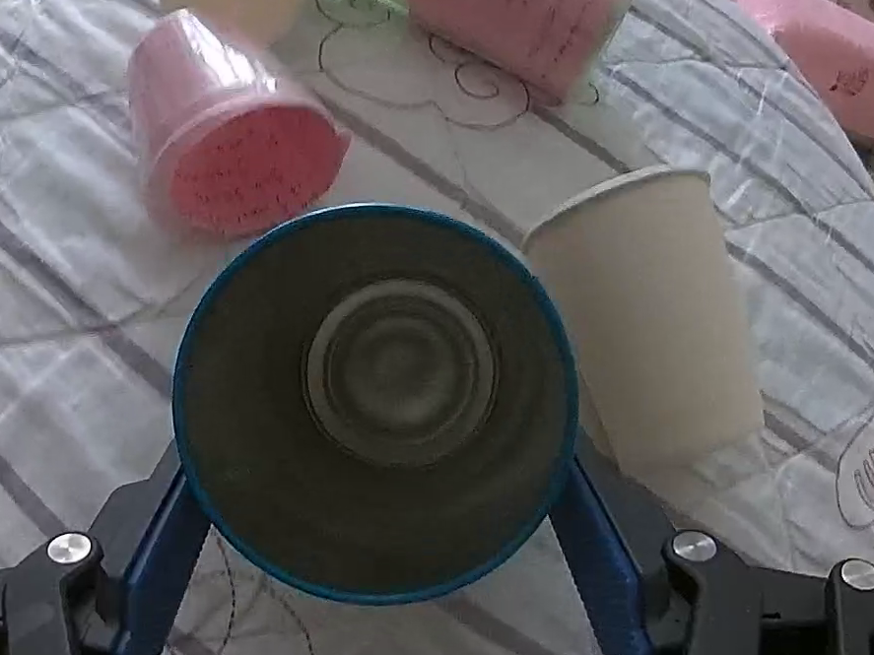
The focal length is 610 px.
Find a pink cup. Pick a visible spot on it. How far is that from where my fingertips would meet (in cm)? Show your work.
Where the fingertips would meet: at (375, 428), depth: about 13.1 cm
Pink cup: at (239, 148), depth: about 18.4 cm
Forward = object depth - fingertip depth = 18.4 - 13.1 = 5.3 cm
Right of the fingertips: about -4.3 cm
Down from the fingertips: about -7.3 cm
Distance = sqrt(forward^2 + right^2 + down^2) = sqrt(5.3^2 + (-4.3)^2 + (-7.3)^2) = 10.0 cm
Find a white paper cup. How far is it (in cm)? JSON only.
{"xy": [634, 264], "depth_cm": 17.0}
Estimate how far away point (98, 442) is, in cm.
17.6
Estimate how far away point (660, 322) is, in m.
0.166
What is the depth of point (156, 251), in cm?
21.0
